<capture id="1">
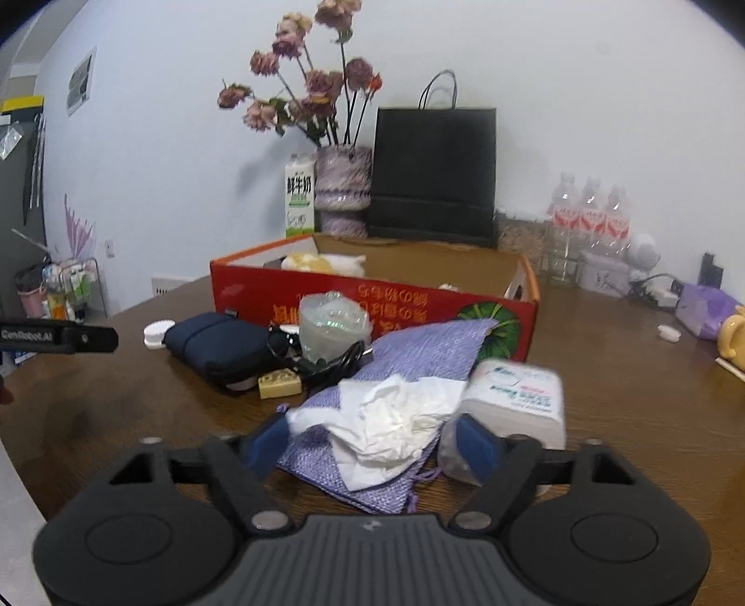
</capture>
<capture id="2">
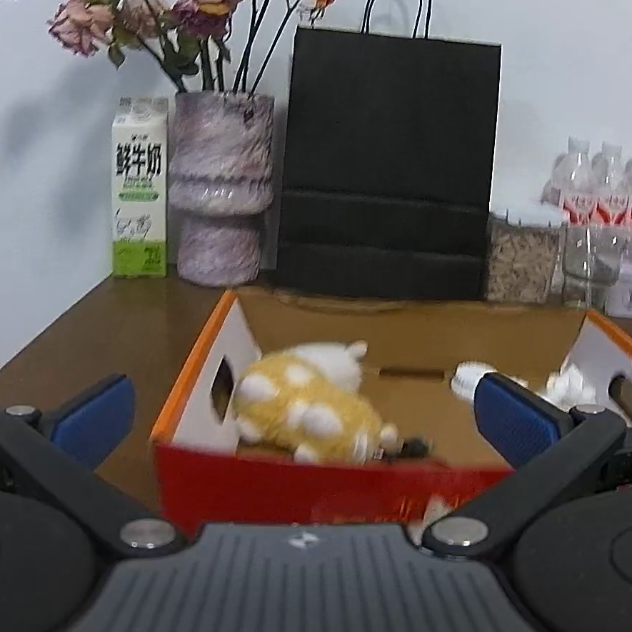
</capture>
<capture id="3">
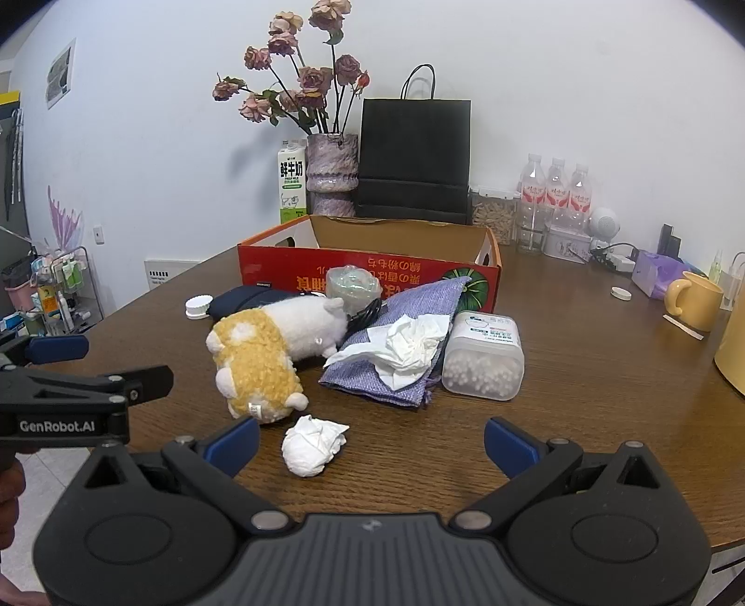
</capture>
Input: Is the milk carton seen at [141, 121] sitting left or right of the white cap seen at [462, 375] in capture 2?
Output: left
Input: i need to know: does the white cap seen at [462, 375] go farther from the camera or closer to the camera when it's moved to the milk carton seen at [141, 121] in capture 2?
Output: farther
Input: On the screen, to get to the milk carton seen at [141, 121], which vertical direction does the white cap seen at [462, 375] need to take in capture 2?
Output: up
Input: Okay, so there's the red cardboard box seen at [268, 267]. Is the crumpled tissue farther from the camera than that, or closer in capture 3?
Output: closer
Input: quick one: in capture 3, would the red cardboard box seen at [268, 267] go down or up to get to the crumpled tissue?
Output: down
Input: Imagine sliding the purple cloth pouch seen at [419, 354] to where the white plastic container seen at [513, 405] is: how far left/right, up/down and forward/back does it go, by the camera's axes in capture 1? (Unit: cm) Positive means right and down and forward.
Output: 4.9, 2.7, -3.0
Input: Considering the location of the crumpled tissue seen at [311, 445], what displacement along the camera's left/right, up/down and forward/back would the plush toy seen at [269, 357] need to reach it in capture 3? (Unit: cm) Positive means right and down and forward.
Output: 3.6, 5.3, -3.3
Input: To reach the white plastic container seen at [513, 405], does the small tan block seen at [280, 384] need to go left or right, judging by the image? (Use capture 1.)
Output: right
